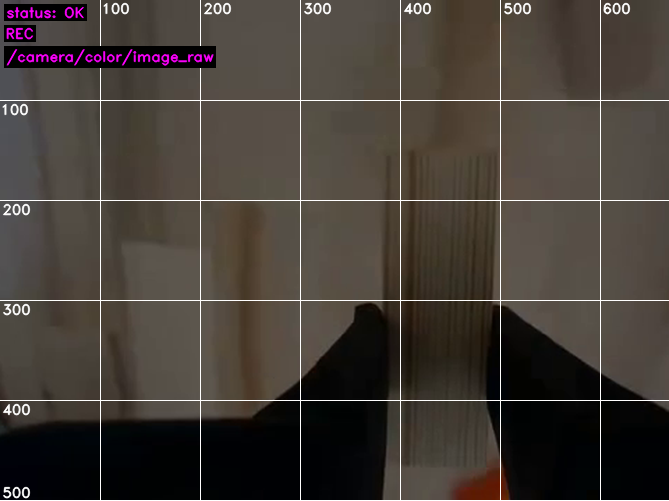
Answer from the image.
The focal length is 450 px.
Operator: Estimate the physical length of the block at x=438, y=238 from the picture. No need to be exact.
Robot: 3 inches
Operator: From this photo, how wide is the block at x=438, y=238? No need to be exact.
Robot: 1 inch
